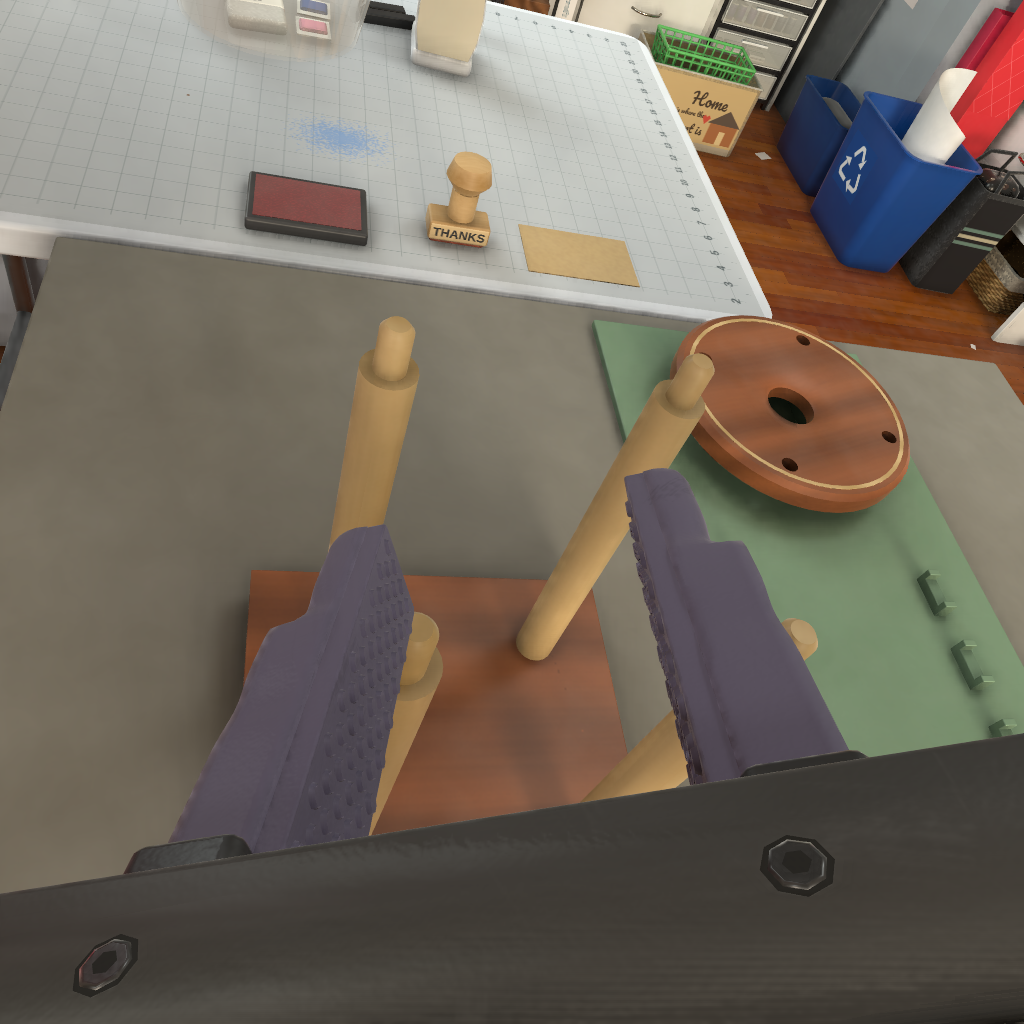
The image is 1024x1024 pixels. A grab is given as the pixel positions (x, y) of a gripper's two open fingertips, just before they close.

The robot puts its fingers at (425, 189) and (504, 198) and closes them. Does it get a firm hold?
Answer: Yes

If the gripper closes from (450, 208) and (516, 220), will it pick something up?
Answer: No

